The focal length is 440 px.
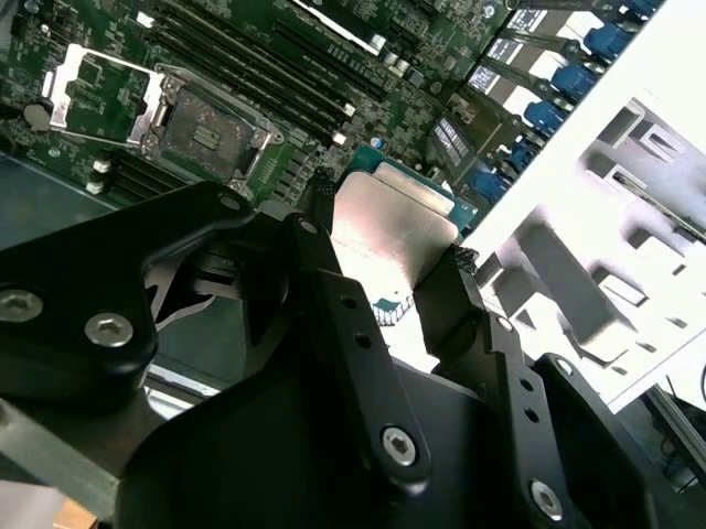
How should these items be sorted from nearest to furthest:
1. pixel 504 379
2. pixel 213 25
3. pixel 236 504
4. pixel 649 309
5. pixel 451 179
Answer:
pixel 236 504, pixel 504 379, pixel 451 179, pixel 213 25, pixel 649 309

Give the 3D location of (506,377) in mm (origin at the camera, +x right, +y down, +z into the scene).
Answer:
(33, 24, 91)

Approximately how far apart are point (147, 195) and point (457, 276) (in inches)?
12.05

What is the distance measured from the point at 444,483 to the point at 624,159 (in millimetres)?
377

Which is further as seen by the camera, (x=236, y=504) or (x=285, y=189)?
(x=285, y=189)

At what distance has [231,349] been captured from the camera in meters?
0.305

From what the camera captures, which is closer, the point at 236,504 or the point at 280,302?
the point at 236,504

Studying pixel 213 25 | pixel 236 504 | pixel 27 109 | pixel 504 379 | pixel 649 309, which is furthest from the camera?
pixel 649 309

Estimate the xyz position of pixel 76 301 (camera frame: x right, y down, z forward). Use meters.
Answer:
(-0.041, 0.006, 0.065)

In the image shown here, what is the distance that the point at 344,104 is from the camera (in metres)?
0.308

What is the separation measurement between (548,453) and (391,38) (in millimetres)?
291

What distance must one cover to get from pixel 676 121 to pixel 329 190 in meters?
0.350

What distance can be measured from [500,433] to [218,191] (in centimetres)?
8.2

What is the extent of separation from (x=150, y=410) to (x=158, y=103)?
0.305m

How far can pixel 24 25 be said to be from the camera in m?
0.297

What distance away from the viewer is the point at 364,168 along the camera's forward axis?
0.134 metres

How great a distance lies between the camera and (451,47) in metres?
0.304

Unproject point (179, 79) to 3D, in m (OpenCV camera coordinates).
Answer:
(-0.123, -0.131, 0.311)

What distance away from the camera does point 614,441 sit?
89mm

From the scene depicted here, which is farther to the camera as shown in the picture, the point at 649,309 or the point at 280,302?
the point at 649,309

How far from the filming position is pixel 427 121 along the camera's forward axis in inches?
13.01

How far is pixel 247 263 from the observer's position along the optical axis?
4.27 inches

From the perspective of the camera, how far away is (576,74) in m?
0.200
